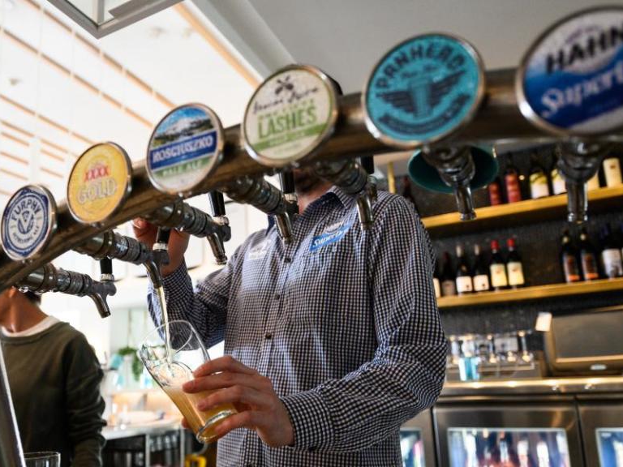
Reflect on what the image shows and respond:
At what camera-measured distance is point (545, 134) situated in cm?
32

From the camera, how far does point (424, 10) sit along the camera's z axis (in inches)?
86.2

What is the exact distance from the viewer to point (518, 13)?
220cm

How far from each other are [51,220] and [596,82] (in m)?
0.48

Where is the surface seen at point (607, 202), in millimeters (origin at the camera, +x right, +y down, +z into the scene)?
(1551, -164, 2703)

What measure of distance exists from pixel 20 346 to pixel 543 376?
89.4 inches

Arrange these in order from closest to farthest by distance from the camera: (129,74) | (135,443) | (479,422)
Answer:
1. (479,422)
2. (129,74)
3. (135,443)

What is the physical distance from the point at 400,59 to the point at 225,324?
99 cm

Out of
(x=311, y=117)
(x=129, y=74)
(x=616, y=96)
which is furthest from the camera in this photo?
(x=129, y=74)

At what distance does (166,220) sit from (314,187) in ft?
2.16

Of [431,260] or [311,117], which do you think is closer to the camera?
[311,117]

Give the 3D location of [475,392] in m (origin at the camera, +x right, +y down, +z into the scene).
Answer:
(0.76, 0.73, 2.39)

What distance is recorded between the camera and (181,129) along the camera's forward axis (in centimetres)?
45

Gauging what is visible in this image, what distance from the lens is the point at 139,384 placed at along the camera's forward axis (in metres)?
6.21

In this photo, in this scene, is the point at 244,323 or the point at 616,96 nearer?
the point at 616,96

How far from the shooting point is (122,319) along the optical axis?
6.51 metres

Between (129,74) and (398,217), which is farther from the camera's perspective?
(129,74)

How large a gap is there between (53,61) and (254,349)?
2576mm

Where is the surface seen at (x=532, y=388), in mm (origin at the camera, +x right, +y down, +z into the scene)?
(960, 675, 2245)

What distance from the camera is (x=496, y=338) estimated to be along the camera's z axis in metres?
2.95

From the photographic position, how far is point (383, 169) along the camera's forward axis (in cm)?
354

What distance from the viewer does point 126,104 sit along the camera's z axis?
3.34m

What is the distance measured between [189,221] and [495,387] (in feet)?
7.15
